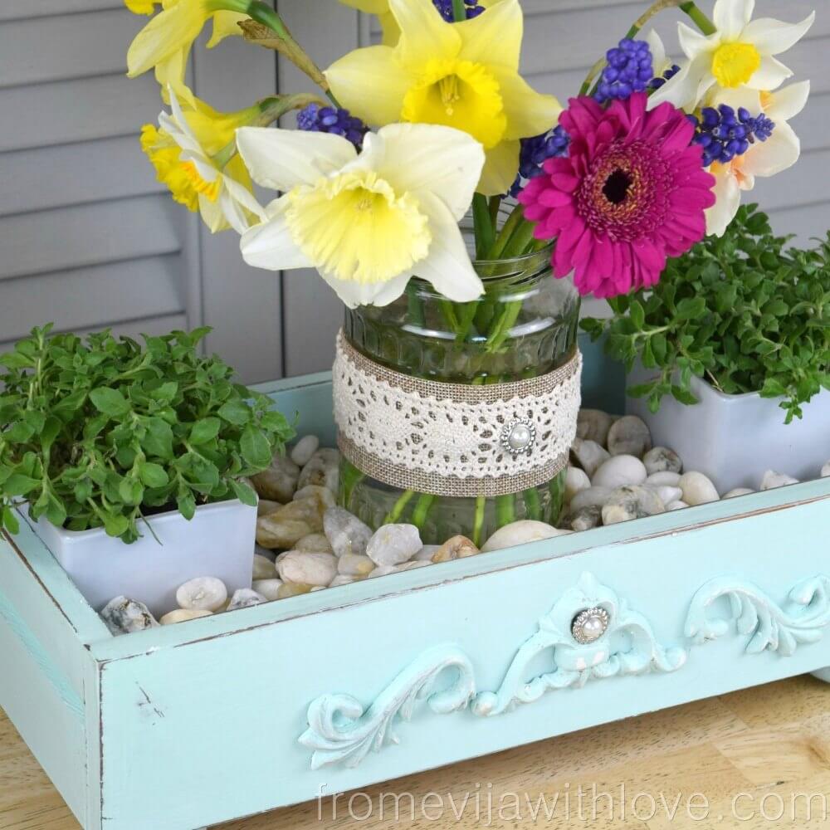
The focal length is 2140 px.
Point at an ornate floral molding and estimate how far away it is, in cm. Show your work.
Pixel: (579, 656)
Opposite edges: (473, 703), (649, 623)
Apparent size = √((649 - 473)² + (703 - 623)²) = 193 px
Actual size ≈ 7.8 cm
Distance = focal length · actual size / apparent size = 2140 · 7.8 / 193 = 86.5 cm
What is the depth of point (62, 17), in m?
0.929
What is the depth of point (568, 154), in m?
0.787
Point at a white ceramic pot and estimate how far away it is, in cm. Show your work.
Pixel: (156, 561)
Opposite edges: (63, 568), (254, 543)
Apparent size = √((254 - 63)² + (568 - 543)²) = 193 px
Actual size ≈ 7.6 cm
Distance = focal length · actual size / apparent size = 2140 · 7.6 / 193 = 84.3 cm
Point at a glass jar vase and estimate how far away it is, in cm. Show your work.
Pixel: (466, 356)
Opposite edges: (423, 540), (508, 259)
Apparent size = √((508 - 423)² + (540 - 259)²) = 294 px
Actual size ≈ 12.1 cm
Distance = focal length · actual size / apparent size = 2140 · 12.1 / 294 = 88.1 cm
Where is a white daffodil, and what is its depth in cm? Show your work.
Pixel: (366, 208)
Opposite edges: (253, 178), (459, 220)
Apparent size = √((459 - 253)² + (220 - 178)²) = 210 px
Actual size ≈ 7.7 cm
Distance = focal length · actual size / apparent size = 2140 · 7.7 / 210 = 78.5 cm
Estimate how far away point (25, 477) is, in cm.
81.9
